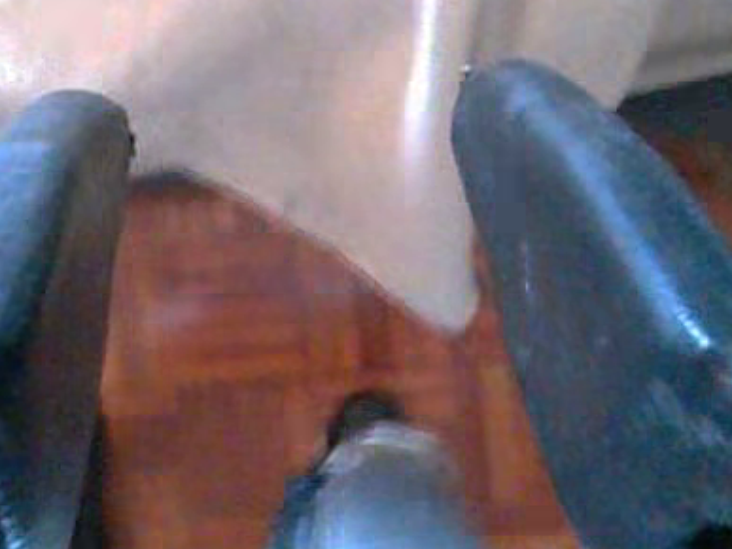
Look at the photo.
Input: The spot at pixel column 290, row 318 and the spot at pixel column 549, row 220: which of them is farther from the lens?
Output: The spot at pixel column 290, row 318
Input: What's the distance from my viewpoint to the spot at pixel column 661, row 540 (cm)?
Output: 6.6 centimetres
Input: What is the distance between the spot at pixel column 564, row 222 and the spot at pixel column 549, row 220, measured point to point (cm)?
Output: 0.3 centimetres
